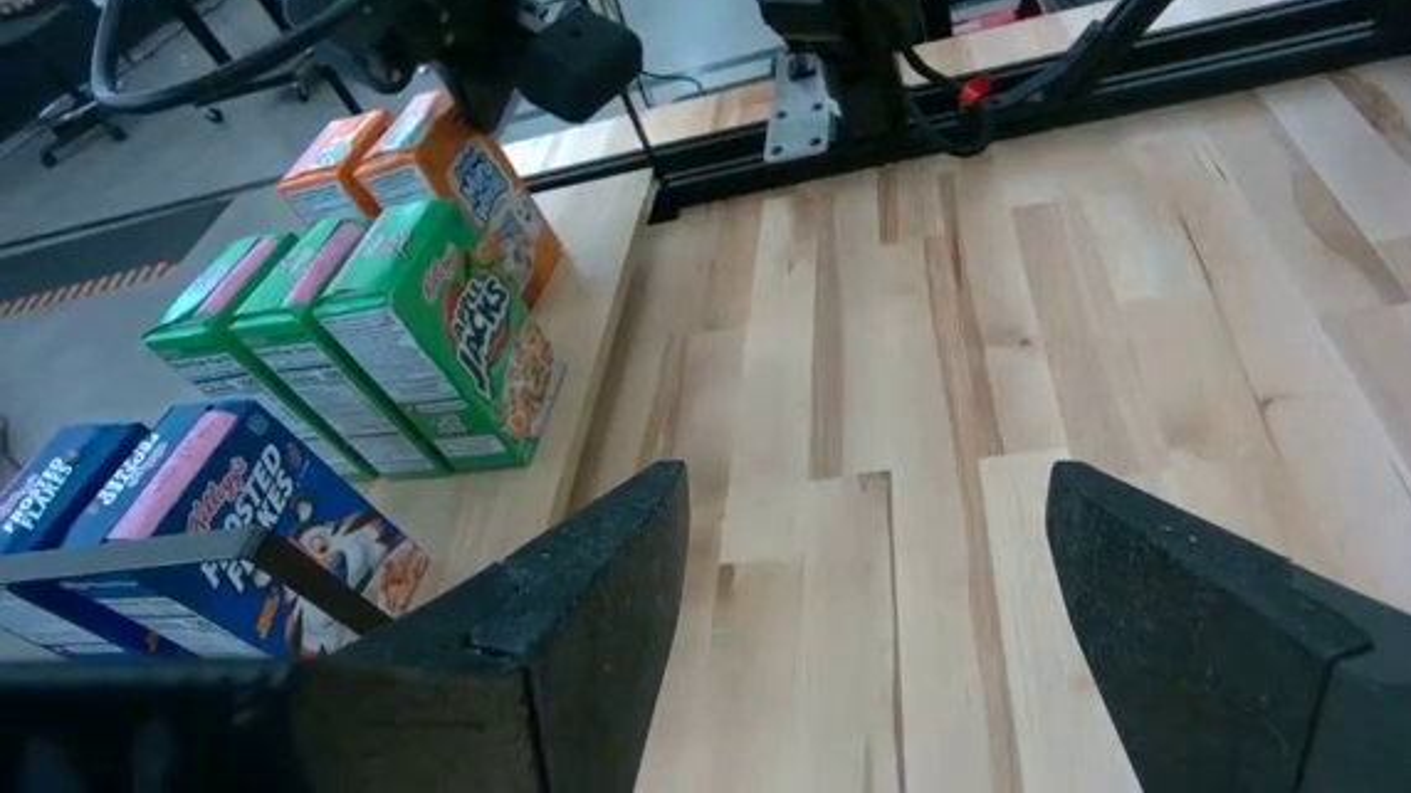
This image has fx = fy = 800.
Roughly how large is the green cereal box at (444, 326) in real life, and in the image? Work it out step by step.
Real span ≈ 12.7 cm
Endpoints: (362, 240), (541, 428)
Apparent span = √((541 - 362)² + (428 - 240)²) = 260 px
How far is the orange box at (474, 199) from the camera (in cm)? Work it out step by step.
Real span ≈ 12.9 cm
Endpoints: (388, 128), (554, 264)
Apparent span = √((554 - 388)² + (264 - 128)²) = 215 px
Distance = focal length · real span / apparent span = 800 · 12.9 / 215 = 48.0 cm
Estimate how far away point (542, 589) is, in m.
0.069
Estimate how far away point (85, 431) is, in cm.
31.2
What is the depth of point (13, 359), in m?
2.651
